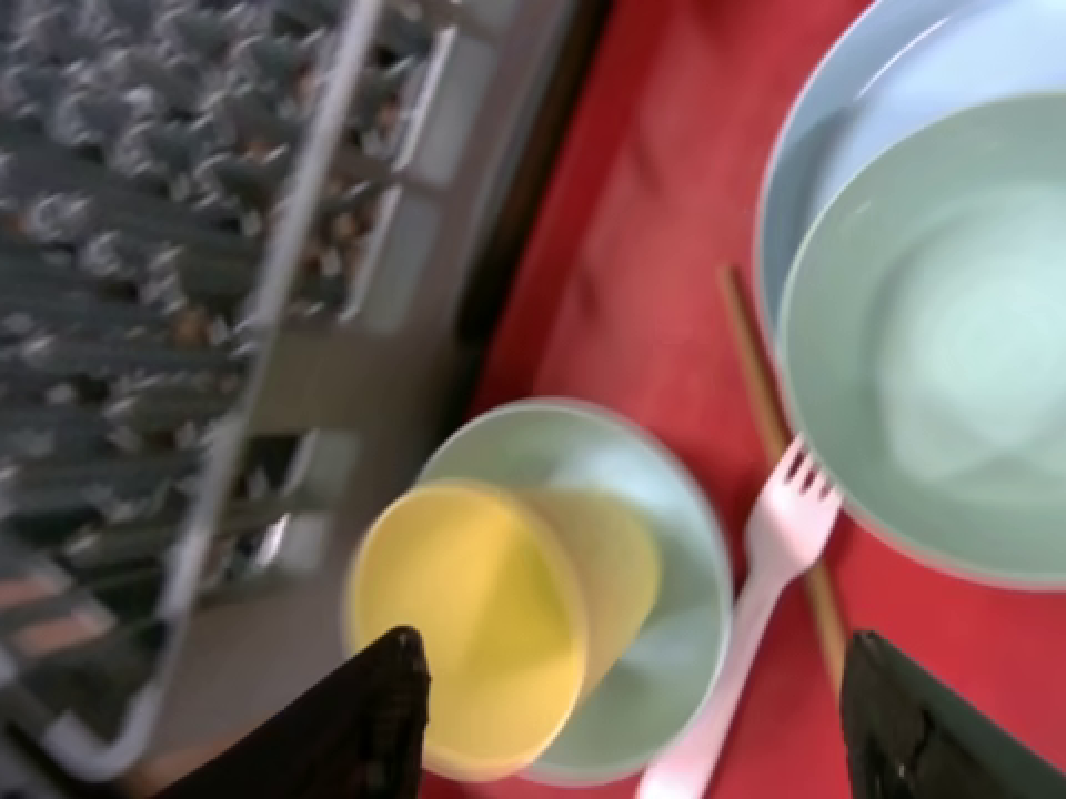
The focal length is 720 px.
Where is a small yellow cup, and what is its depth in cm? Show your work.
Location: (458, 564)
Opposite edges: (380, 520), (592, 689)
Size in the image = √((592 − 380)² + (689 − 520)²) = 271 px
Actual size ≈ 7.4 cm
Depth = focal length × actual size / size in the image = 720 × 7.4 / 271 = 19.7 cm
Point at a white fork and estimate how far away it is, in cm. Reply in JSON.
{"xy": [800, 502], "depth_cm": 23.2}
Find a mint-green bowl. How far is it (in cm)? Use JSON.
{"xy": [1062, 325], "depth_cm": 21.0}
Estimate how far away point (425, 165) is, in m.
0.224
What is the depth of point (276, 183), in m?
0.326
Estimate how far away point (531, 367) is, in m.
0.280
